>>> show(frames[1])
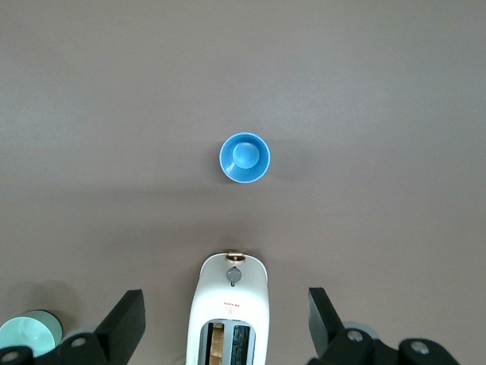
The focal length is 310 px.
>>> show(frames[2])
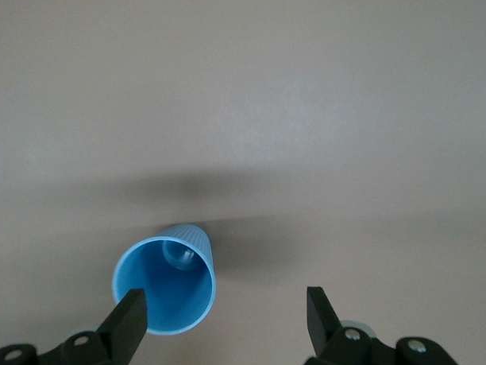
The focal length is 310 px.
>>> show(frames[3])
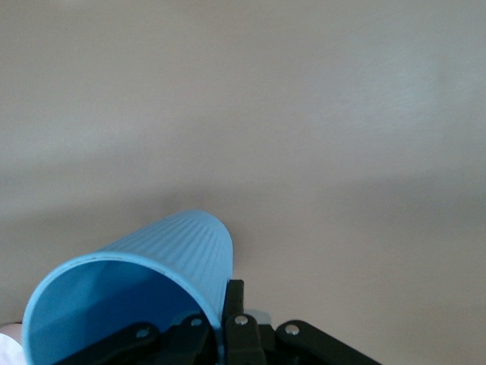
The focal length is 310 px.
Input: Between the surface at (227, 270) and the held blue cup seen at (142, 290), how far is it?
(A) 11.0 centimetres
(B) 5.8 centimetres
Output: (B)
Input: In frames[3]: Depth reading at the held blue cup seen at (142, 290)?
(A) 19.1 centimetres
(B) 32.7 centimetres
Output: (A)
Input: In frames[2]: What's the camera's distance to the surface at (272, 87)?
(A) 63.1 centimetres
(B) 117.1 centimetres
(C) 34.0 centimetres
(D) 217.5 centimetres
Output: (C)
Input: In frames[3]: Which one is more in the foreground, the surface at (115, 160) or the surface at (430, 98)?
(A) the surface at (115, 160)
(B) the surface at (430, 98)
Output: (B)
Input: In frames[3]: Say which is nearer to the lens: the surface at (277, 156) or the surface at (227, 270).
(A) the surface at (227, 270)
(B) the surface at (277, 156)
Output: (A)
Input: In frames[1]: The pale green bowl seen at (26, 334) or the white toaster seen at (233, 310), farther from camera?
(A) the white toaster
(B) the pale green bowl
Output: (B)
